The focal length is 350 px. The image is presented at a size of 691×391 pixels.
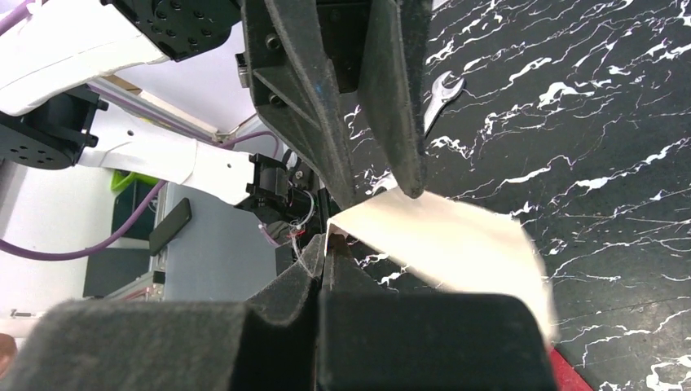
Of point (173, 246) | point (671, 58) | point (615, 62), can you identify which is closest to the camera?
point (671, 58)

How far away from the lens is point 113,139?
1.291ft

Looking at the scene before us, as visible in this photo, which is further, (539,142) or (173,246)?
(173,246)

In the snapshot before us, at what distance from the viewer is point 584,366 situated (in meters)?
0.331

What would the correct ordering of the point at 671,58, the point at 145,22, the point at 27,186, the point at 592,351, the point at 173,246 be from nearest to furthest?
the point at 145,22 < the point at 592,351 < the point at 671,58 < the point at 173,246 < the point at 27,186

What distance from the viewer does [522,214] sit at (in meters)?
0.408

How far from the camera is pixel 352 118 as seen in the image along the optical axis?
24.67 inches

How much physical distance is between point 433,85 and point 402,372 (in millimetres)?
554

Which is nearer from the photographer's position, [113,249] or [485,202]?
[485,202]

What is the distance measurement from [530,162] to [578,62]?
136mm

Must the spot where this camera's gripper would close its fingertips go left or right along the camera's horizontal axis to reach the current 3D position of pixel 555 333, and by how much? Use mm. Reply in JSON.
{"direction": "right", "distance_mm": 219}

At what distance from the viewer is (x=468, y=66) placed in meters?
0.516

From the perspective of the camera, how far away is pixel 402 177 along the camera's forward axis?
158mm

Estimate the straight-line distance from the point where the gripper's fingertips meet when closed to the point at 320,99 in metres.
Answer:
0.057

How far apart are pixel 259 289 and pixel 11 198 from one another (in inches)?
83.58

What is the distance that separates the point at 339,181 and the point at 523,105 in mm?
395

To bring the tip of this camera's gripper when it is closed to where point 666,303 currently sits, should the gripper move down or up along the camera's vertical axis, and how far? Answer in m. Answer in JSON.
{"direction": "down", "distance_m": 0.076}

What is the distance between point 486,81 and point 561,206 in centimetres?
20.6

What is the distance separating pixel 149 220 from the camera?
86.93 inches

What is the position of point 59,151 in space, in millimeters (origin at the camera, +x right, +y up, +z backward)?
(-290, 48, -353)

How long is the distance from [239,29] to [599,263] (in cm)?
64.3

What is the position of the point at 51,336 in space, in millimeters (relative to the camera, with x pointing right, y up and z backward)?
(-26, -12, -31)

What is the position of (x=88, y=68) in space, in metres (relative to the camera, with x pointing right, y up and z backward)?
(-0.204, 0.103, -0.277)

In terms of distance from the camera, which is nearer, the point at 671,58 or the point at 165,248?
the point at 671,58

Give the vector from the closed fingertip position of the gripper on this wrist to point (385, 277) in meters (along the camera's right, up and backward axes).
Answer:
(0.063, -0.091, -0.340)

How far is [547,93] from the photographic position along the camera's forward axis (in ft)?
1.424

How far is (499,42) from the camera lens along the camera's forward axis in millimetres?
497
